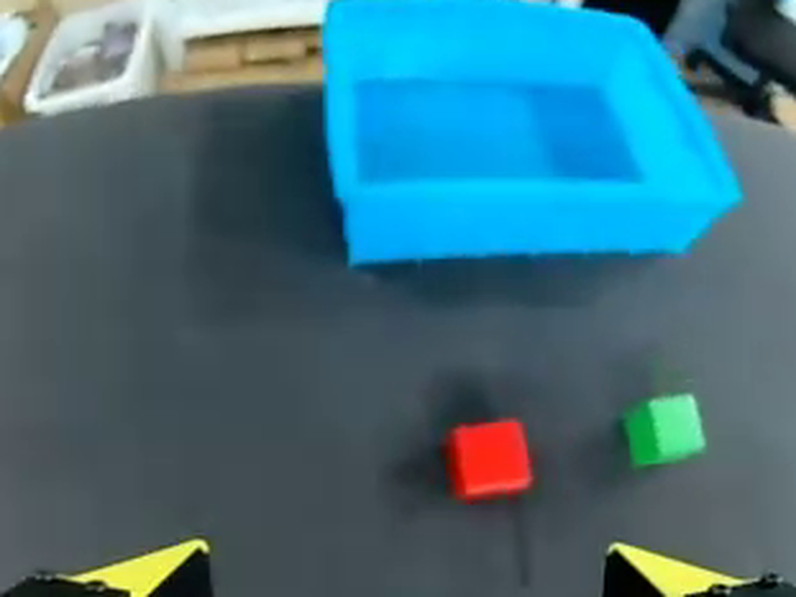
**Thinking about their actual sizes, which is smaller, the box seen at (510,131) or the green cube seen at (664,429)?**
green cube

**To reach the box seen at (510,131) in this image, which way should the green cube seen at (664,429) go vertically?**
up

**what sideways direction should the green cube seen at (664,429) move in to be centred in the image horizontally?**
left

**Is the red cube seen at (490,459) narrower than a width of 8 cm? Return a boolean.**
True

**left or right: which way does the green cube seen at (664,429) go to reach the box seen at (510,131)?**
left

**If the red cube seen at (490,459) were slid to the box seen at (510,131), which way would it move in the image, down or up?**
up

